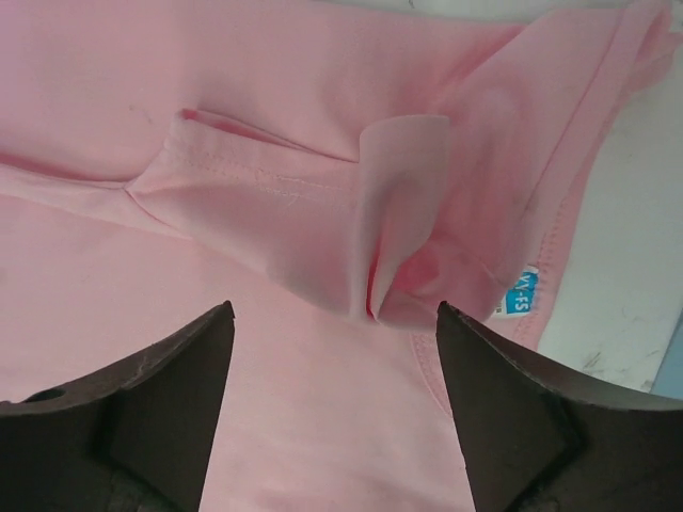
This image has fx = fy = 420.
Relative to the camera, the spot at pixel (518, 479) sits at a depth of 0.083 m.
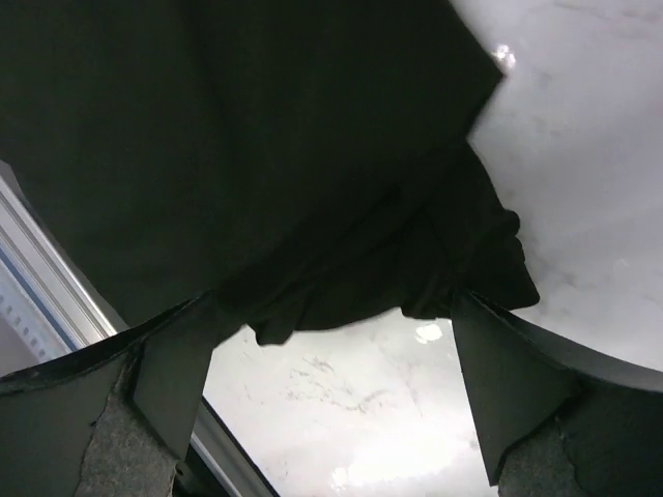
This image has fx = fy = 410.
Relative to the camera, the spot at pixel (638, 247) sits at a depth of 0.123 m.
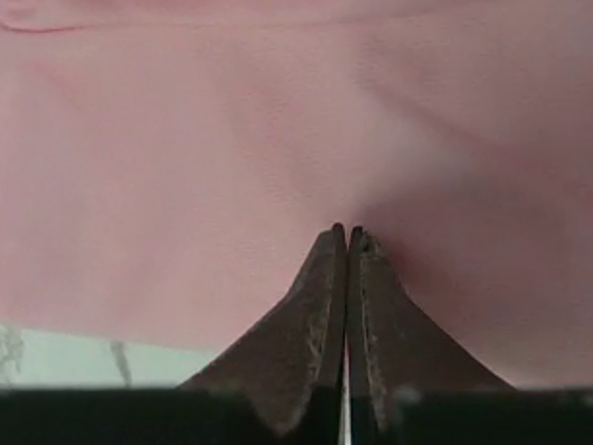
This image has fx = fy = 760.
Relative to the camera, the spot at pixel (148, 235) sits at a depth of 0.204 m.
